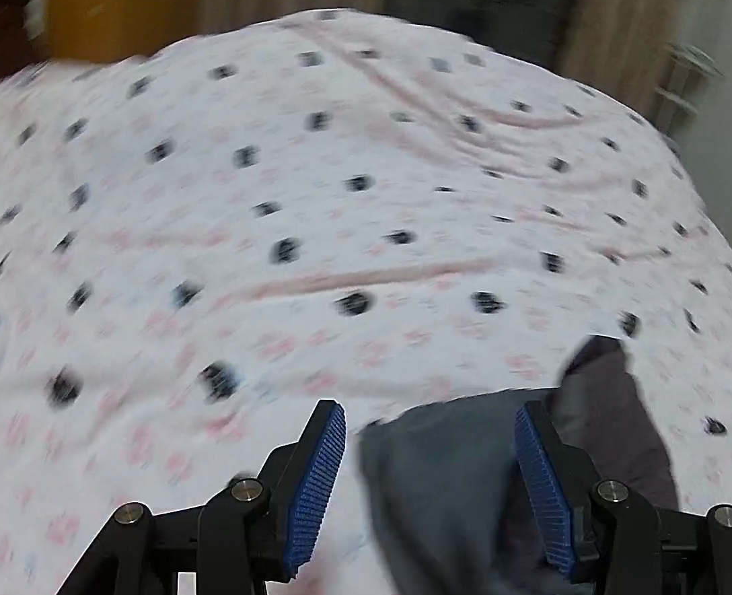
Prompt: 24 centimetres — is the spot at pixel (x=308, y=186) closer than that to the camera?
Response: No

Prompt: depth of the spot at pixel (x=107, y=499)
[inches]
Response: 8.3 inches

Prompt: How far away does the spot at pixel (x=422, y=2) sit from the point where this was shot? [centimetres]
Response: 153.8 centimetres

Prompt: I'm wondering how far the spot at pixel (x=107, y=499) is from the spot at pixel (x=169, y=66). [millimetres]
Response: 614 millimetres

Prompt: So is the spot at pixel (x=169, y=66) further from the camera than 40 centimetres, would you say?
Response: Yes

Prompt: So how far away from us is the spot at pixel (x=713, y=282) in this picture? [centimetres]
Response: 49.5 centimetres

